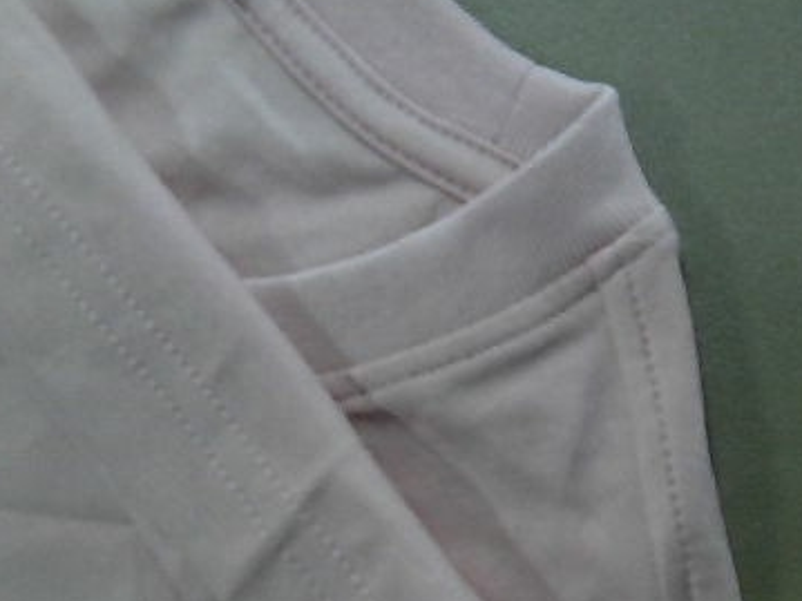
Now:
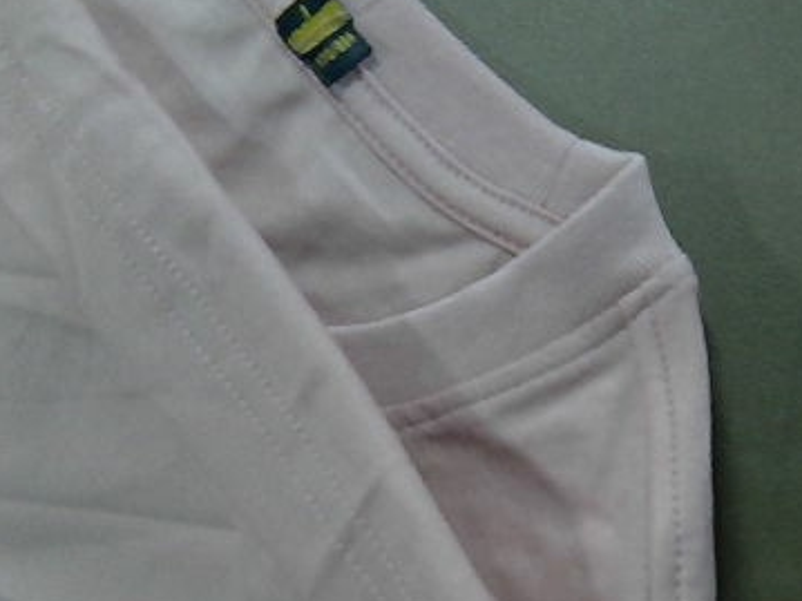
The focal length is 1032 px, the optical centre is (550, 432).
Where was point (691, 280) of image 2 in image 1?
[672, 237]
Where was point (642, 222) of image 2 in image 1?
[615, 166]
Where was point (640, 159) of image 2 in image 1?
[611, 92]
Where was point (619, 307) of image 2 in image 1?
[589, 266]
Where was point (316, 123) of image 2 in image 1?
[216, 36]
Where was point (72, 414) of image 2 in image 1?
out of view
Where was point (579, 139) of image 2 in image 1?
[537, 65]
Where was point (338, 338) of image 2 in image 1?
[253, 293]
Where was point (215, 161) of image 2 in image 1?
[96, 79]
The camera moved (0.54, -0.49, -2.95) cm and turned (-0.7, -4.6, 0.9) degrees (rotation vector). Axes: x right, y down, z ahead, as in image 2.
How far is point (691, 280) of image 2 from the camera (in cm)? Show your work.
In image 1: (672, 237)
Lens distortion: small
Without the rotation = (672, 237) rotated by (0.7, 4.6, -0.9) degrees = (754, 219)
Disparity in x = 754 − 691 = 63 px
Pixels from centre = 754 − 550 = 204 px
Depth = (focal length × move right − pixels from centre × move ahead) / disparity = (1032 × 0.54 − 204 × (-2.95)) / 63 = (557.28 − (-601.8)) / 63 = 1159.08 / 63 = 18.4 cm
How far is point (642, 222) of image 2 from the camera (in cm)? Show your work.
In image 1: (615, 166)
Lens distortion: small
Without the rotation = (615, 166) rotated by (0.7, 4.6, -0.9) degrees = (695, 149)
Disparity in y = 149 − 222 = -73 px
Pixels from centre = 149 − 432 = -283 px
Depth = (focal length × move down − pixels from centre × move ahead) / disparity = (1032 × (-0.49) − (-283) × (-2.95)) / (-73) = (-505.68 − 834.85) / (-73) = -1340.53 / (-73) = 18.4 cm
